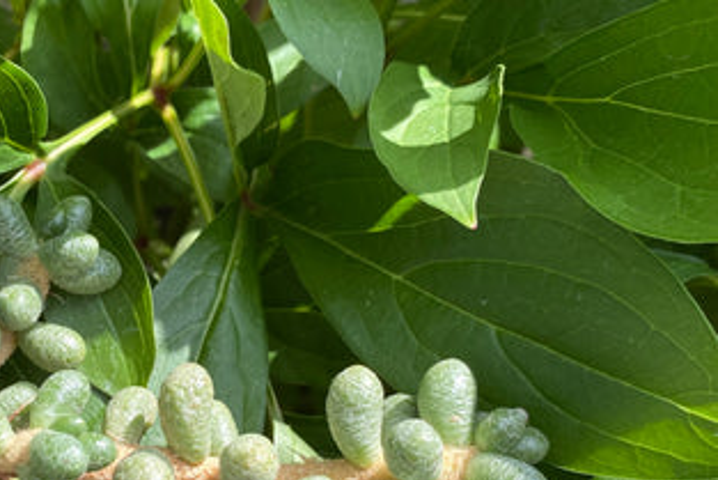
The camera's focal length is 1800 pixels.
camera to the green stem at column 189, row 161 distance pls 17.3 inches
